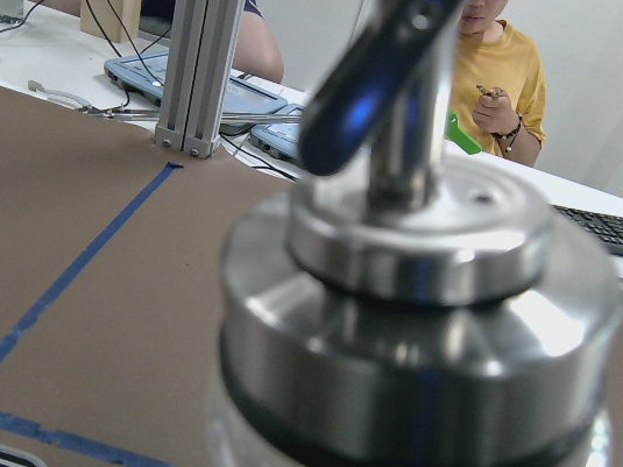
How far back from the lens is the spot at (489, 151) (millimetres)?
1354 millimetres
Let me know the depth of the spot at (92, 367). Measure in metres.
0.346 metres
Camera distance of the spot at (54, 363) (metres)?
0.341 metres
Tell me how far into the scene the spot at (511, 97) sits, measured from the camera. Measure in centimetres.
142.1 centimetres
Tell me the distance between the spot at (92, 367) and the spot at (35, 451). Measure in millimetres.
65 millimetres
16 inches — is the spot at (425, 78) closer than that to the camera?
yes
